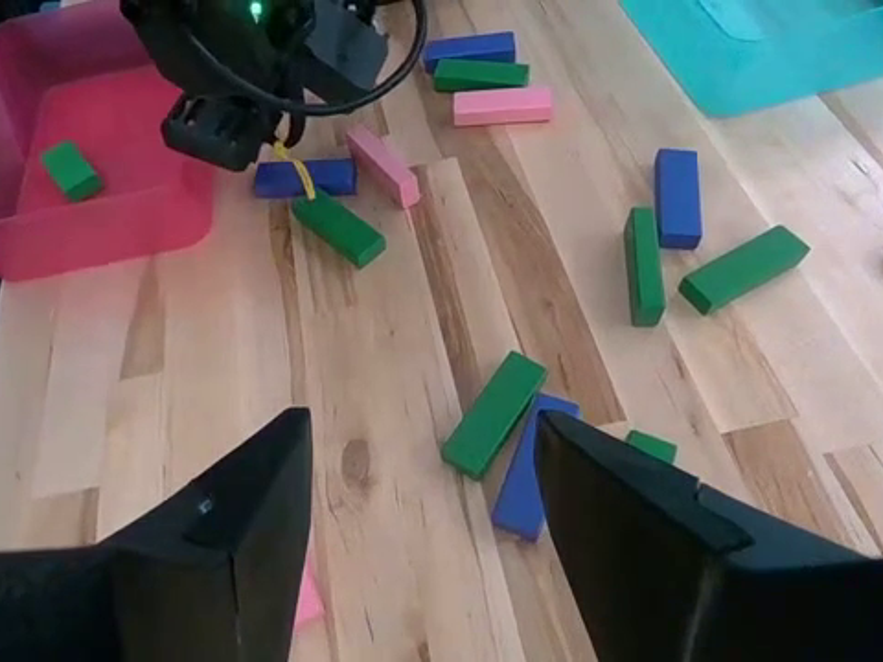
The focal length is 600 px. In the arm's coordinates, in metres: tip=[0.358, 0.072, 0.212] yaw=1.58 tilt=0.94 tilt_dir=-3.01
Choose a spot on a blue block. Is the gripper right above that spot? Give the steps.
Blue block: at (677, 171)
Where the gripper would land: (480, 608)
Error right in the picture ≈ 0.152 m
Error up in the picture ≈ 0.262 m
Picture right, in the arm's axes = (cos(yaw), sin(yaw)) = (cos(1.58), sin(1.58)) = (-0.009, 1.000)
Picture up, in the arm's axes = (-sin(yaw), cos(yaw)) = (-1.000, -0.009)
Move = error right * picture right + error up * picture up = 0.152 * (-0.009, 1.000) + 0.262 * (-1.000, -0.009) = (-0.263, 0.150) m
Target = tip + move = (0.358, 0.072) + (-0.263, 0.150) = (0.095, 0.222) m
Distance to move = sqrt((-0.263)^2 + 0.150^2) = 0.303 m
Lined up (within 0.02 m)? 0.303 >= 0.02, so no
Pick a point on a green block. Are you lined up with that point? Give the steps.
Green block: at (473, 444)
Where the gripper would land: (480, 608)
Error right in the picture ≈ 0.003 m
Error up in the picture ≈ 0.080 m
Picture right, in the arm's axes = (cos(yaw), sin(yaw)) = (cos(1.58), sin(1.58)) = (-0.009, 1.000)
Picture up, in the arm's axes = (-sin(yaw), cos(yaw)) = (-1.000, -0.009)
Move = error right * picture right + error up * picture up = 0.003 * (-0.009, 1.000) + 0.080 * (-1.000, -0.009) = (-0.080, 0.002) m
Target = tip + move = (0.358, 0.072) + (-0.080, 0.002) = (0.278, 0.074) m
Distance to move = sqrt((-0.080)^2 + 0.002^2) = 0.080 m
Lined up (within 0.02 m)? 0.080 >= 0.02, so no
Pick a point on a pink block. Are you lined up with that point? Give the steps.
Pink block: at (490, 107)
Where the gripper would land: (480, 608)
Error right in the picture ≈ 0.036 m
Error up in the picture ≈ 0.348 m
Picture right, in the arm's axes = (cos(yaw), sin(yaw)) = (cos(1.58), sin(1.58)) = (-0.009, 1.000)
Picture up, in the arm's axes = (-sin(yaw), cos(yaw)) = (-1.000, -0.009)
Move = error right * picture right + error up * picture up = 0.036 * (-0.009, 1.000) + 0.348 * (-1.000, -0.009) = (-0.348, 0.033) m
Target = tip + move = (0.358, 0.072) + (-0.348, 0.033) = (0.010, 0.105) m
Distance to move = sqrt((-0.348)^2 + 0.033^2) = 0.350 m
Lined up (within 0.02 m)? 0.350 >= 0.02, so no
